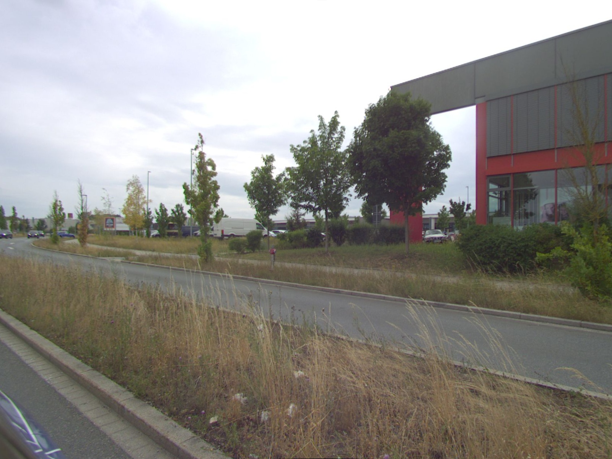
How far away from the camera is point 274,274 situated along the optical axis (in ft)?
44.5

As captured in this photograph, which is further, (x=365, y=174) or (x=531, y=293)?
(x=365, y=174)

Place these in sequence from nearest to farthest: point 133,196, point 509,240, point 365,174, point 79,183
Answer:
point 509,240 < point 365,174 < point 79,183 < point 133,196

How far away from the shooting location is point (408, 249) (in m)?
18.7

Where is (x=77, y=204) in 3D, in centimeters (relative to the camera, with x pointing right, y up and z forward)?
(-1755, 184, 3028)

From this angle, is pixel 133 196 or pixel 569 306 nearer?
pixel 569 306

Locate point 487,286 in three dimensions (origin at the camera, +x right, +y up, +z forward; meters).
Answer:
(5.08, -1.56, 10.47)

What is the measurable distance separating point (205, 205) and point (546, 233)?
1429 cm

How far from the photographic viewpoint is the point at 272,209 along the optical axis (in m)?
25.4

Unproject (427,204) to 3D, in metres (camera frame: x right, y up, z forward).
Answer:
(5.70, 1.17, 17.63)

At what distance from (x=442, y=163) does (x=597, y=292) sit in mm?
10626

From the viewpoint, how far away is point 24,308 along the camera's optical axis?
6.58 meters

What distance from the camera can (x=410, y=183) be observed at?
59.2 ft

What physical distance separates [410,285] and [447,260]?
813 centimetres

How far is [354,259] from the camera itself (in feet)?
64.8

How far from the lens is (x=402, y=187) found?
17.9 metres

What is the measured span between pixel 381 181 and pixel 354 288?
28.8 feet

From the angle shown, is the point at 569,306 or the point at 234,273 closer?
the point at 569,306

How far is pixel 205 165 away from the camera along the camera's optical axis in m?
18.3

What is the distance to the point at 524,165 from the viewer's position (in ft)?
69.6

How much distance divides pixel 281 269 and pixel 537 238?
9.76 metres

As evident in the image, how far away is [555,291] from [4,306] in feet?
39.5

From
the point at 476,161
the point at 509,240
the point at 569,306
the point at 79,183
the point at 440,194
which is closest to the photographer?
the point at 569,306
